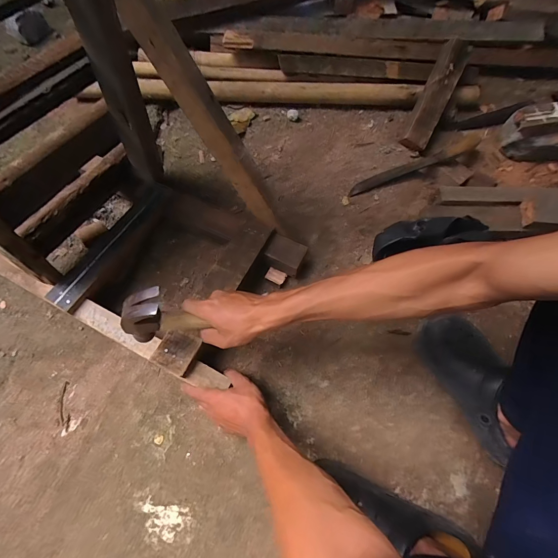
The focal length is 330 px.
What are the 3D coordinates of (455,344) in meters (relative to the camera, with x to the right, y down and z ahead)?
(0.316, 0.117, 0.593)

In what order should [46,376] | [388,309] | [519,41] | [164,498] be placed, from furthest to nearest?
1. [519,41]
2. [46,376]
3. [164,498]
4. [388,309]

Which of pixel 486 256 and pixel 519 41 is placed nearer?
pixel 486 256

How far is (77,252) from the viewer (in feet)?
2.28

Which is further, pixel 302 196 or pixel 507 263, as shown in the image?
pixel 302 196

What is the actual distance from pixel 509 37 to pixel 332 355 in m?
1.14

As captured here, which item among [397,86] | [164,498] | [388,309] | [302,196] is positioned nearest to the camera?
[388,309]

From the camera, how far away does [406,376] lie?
24.38 inches

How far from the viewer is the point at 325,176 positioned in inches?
31.48

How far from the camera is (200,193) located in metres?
0.74

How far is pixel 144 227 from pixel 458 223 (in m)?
0.62

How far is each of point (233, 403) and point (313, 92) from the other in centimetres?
77.3

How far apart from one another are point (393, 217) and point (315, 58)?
468 mm

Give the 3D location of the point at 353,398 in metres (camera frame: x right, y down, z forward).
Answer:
(0.135, 0.217, 0.599)

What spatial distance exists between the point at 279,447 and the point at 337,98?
2.751 ft

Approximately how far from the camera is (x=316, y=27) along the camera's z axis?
2.852 ft

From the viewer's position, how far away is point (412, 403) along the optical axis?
0.60 meters

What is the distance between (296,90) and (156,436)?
0.85 metres

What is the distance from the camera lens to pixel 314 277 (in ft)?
2.25

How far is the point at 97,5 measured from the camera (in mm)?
413

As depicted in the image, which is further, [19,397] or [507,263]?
[19,397]

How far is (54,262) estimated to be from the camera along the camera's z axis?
66.7 cm

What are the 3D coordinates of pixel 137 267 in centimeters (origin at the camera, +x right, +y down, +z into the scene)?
(-29.0, -2.3, 67.1)
